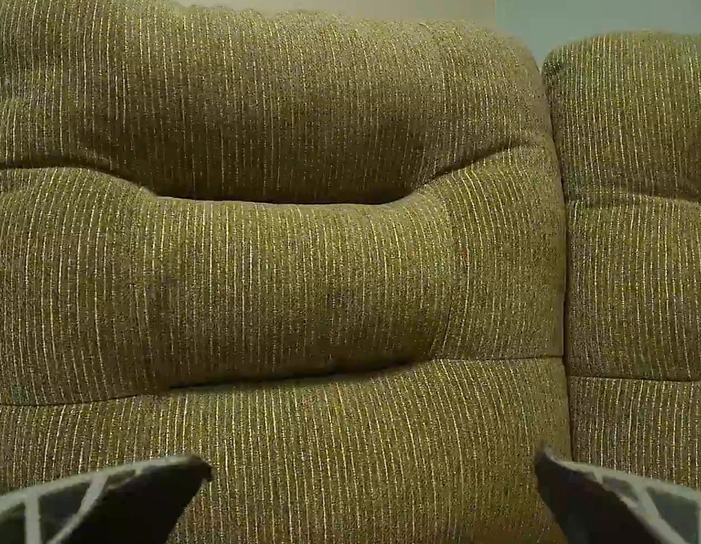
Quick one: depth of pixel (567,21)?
I'd estimate 136.3 centimeters.
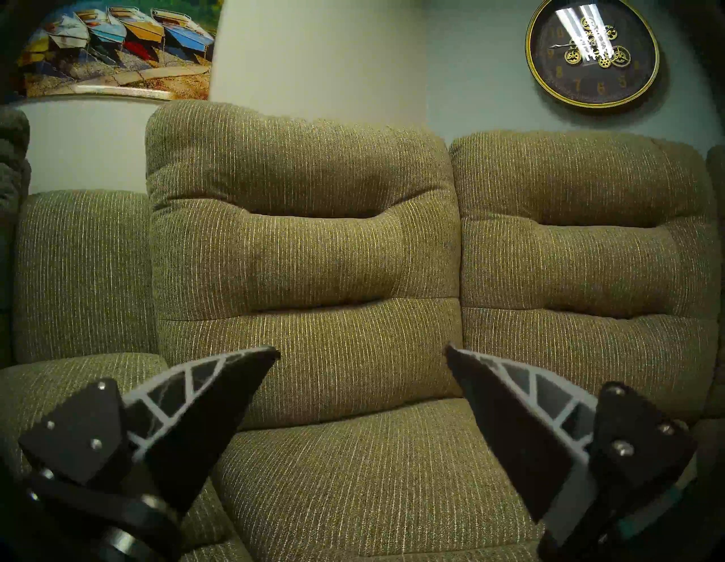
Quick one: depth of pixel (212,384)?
I'd estimate 7.4 centimeters.
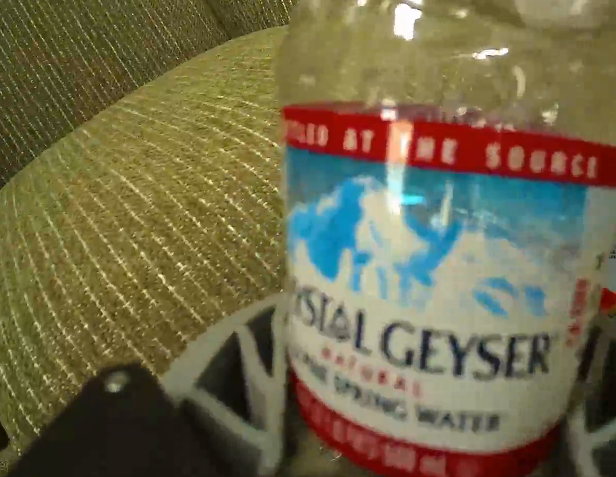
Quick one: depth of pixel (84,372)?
I'd estimate 19.3 centimeters.
